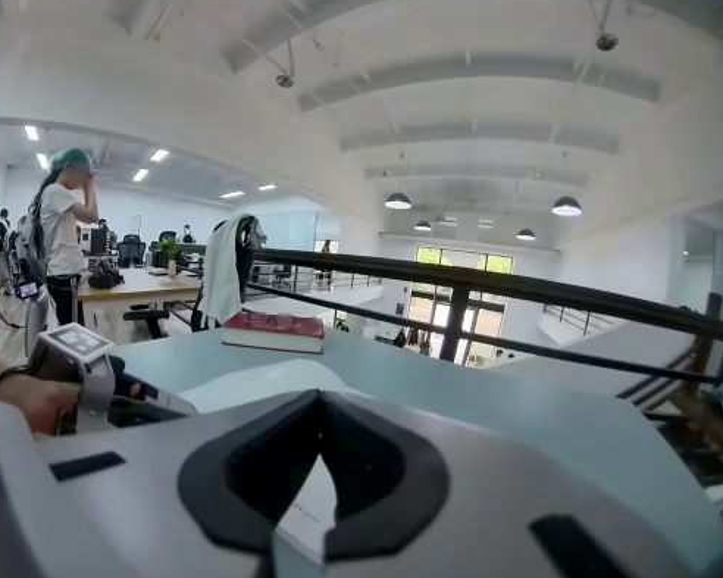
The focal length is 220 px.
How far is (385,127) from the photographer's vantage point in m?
4.122

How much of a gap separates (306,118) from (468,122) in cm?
316.5

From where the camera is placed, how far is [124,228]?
12.849ft

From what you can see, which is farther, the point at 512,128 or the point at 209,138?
the point at 512,128

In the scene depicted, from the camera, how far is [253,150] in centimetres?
293.0

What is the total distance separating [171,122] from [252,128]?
131.8 centimetres

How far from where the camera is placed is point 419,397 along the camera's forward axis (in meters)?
0.465

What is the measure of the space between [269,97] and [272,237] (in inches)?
151.85

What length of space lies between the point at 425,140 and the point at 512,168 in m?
2.397

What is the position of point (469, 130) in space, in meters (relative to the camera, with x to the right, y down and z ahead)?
(2.210, -3.067, 3.685)

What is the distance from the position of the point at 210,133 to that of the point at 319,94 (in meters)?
2.059

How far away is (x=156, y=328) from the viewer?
3.112 feet

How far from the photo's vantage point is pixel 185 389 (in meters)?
0.313

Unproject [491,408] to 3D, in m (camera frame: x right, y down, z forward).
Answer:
(0.296, 0.262, 0.440)

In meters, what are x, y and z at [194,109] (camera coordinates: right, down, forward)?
(-2.111, -2.400, 1.930)

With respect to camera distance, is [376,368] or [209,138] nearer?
[376,368]

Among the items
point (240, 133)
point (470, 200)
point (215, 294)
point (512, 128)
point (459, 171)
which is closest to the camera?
point (215, 294)

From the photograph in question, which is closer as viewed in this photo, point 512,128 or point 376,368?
point 376,368

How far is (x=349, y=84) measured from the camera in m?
2.898

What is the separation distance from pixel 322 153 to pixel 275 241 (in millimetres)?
2918

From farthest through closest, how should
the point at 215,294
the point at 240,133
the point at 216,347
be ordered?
1. the point at 240,133
2. the point at 215,294
3. the point at 216,347

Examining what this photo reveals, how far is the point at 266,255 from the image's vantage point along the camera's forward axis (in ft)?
3.579

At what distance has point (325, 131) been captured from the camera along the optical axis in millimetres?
4254
